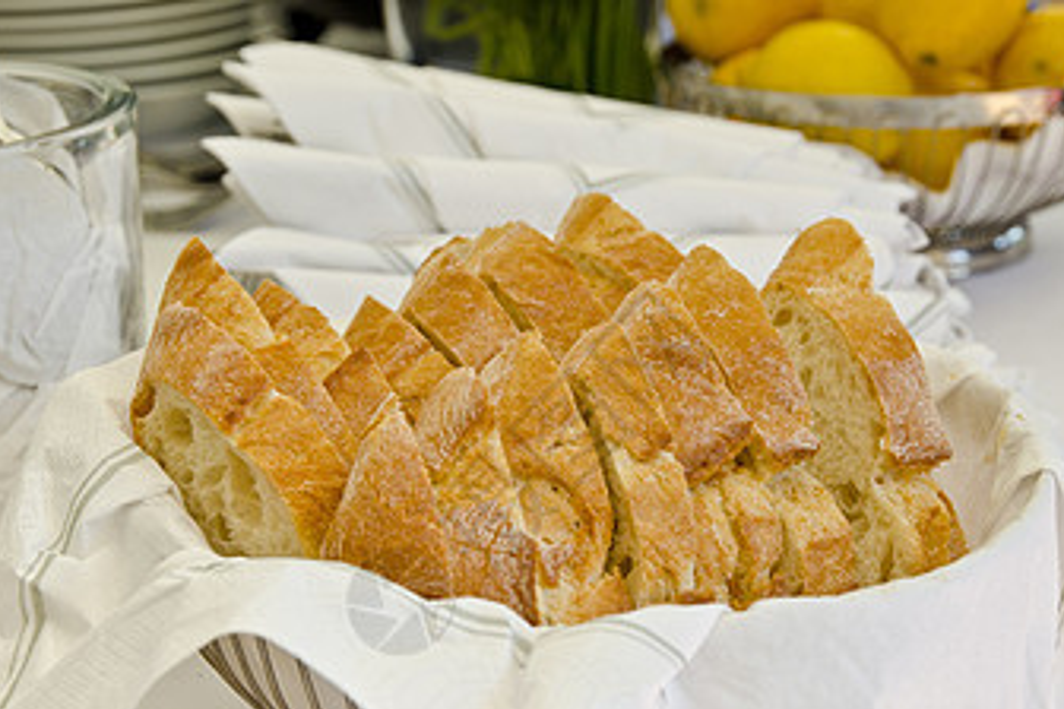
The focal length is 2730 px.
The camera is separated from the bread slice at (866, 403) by 78.5 centimetres.
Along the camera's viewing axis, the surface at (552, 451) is 75.3 centimetres out.
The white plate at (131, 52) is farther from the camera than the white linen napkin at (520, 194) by 16.2 centimetres.
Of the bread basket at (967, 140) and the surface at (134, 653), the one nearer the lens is the surface at (134, 653).
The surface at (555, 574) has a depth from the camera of 73.8 centimetres.
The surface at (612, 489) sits 75.6 centimetres from the camera.
